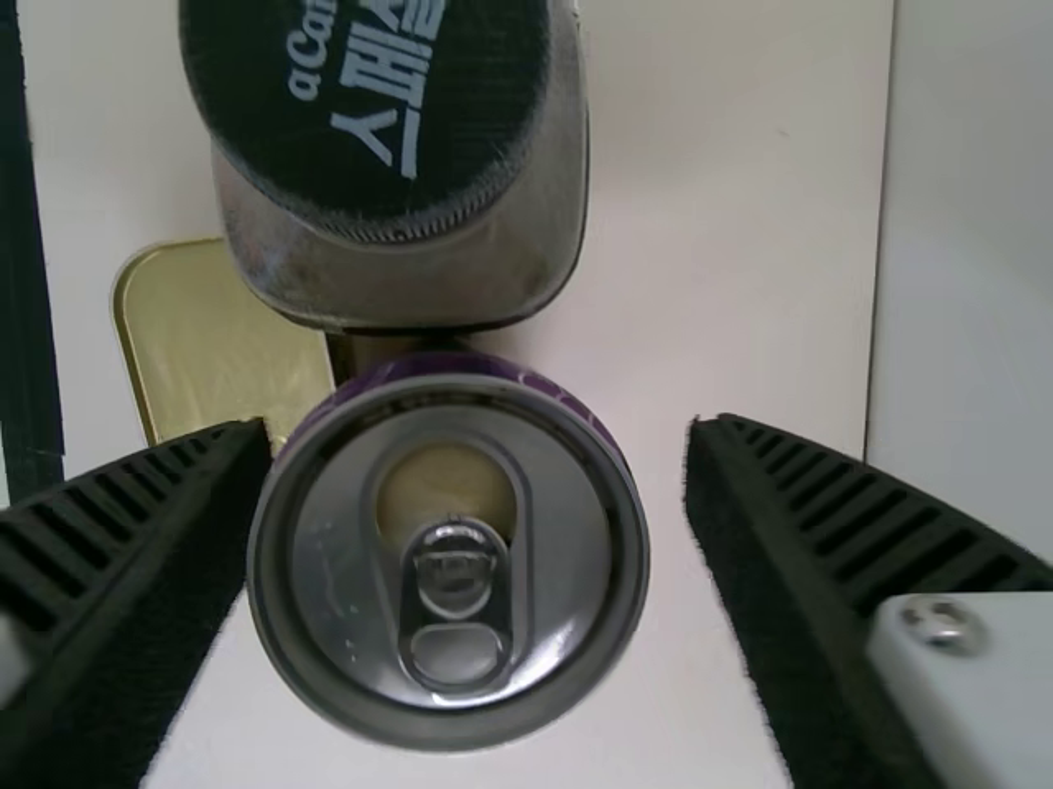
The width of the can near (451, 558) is two inches.
